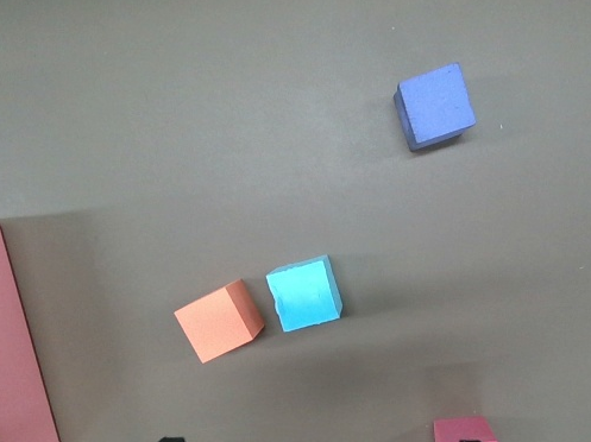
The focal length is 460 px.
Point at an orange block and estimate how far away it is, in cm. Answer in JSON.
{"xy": [219, 323], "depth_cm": 45.9}
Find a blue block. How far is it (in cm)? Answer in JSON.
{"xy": [433, 103], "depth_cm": 42.5}
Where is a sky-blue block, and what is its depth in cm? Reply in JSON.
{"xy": [303, 288], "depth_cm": 45.0}
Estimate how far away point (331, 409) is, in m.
0.538
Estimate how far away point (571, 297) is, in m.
0.514
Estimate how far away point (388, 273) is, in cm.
51.2
